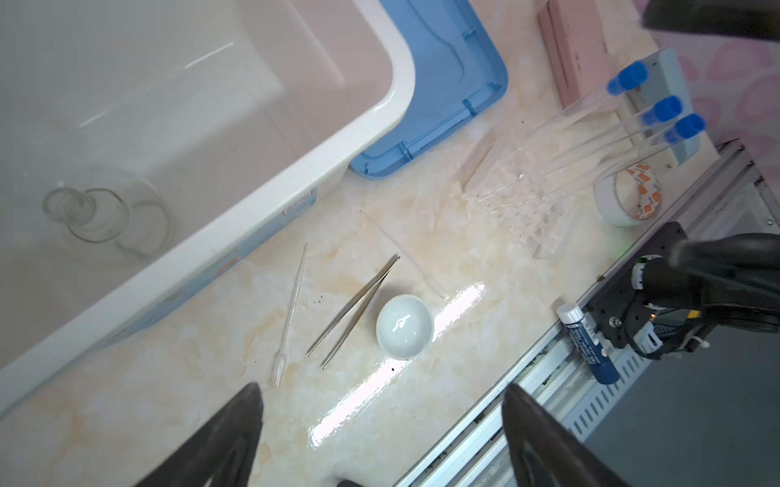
I'm aiming for the white bin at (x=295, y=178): left or right from here?
Left
Tell me the sideways offset of the tweezers relative to the end effector. Answer in inches.
0.2 inches to the left
The white dish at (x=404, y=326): left or right of the hand?
Right
How far off is the dropper from the hand's fingertips in inches?
Roughly 8.5 inches
What vertical jog, in the gripper frame, puts the fingertips in line with the white bin in inches?
2.1 inches up
how far forward must the claw go to be level with the white dish
Answer in inches.
Roughly 6.9 inches
